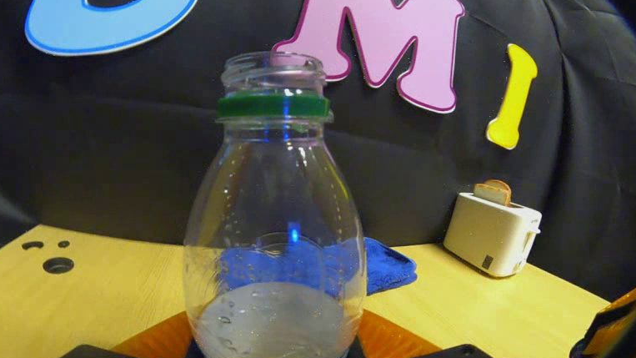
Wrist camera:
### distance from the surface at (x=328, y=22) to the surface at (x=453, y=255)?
0.609m

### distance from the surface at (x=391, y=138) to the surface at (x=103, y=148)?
0.501m

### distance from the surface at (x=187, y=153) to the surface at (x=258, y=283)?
0.354m

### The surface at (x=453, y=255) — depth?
0.564m

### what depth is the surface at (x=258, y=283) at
0.072m

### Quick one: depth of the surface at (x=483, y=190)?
0.558m

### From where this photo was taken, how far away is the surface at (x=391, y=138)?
0.490m

